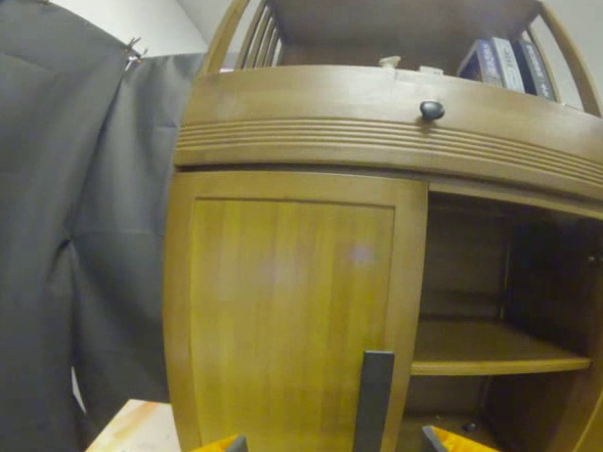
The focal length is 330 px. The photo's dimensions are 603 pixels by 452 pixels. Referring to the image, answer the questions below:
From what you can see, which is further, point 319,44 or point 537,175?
point 319,44

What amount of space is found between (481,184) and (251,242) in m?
0.270

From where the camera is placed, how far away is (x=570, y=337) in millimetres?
347

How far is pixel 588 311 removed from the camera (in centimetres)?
31.9

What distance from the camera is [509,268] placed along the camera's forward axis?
2.057 ft

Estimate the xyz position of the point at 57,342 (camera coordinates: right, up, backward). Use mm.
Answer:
(-757, -348, -729)

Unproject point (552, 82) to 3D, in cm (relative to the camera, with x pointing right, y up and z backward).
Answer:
(46.3, 35.3, -43.6)

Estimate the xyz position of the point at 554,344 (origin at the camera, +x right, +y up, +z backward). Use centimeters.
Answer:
(40.7, -19.7, -37.5)

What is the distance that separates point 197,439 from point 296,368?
0.654 ft

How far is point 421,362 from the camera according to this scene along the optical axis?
325mm

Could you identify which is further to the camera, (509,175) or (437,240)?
(437,240)

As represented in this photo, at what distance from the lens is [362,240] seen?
0.340 m

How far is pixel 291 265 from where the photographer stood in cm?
34.6

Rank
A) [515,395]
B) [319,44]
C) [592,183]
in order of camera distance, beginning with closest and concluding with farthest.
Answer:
[592,183] < [515,395] < [319,44]

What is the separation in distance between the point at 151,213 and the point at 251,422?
2.644 feet

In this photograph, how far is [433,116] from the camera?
0.325m

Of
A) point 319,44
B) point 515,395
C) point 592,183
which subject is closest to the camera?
point 592,183

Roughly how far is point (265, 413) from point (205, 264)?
0.709 feet

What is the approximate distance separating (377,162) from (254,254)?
0.175 metres

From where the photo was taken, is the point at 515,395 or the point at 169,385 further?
the point at 515,395

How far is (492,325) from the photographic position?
1.744 ft

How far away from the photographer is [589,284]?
33.1 centimetres

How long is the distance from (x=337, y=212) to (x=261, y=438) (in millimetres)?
329
